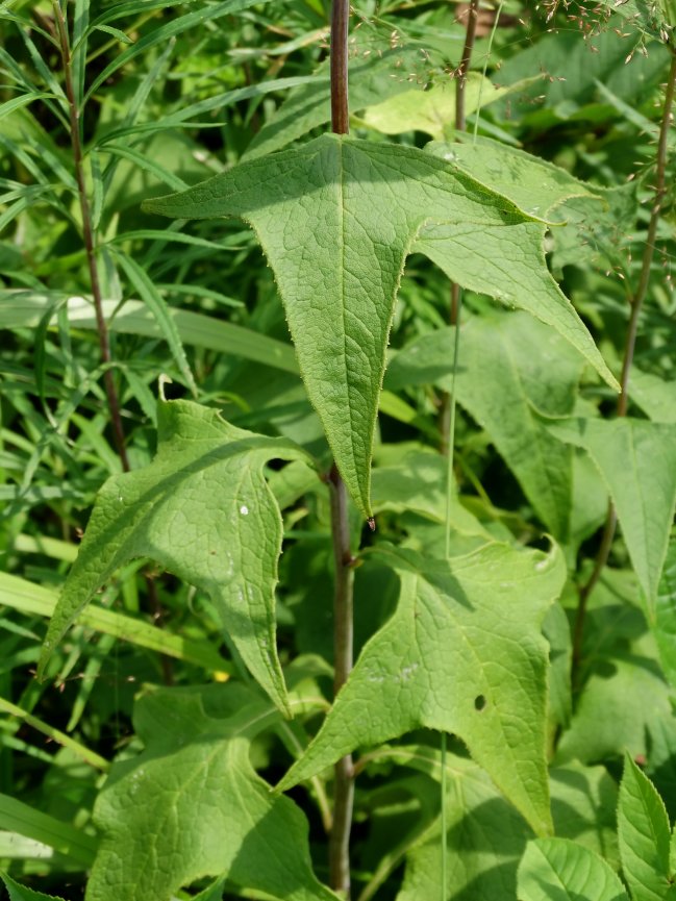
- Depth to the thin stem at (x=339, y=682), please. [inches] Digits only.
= 28.3
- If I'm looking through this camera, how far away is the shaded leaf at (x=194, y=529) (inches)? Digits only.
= 24.2
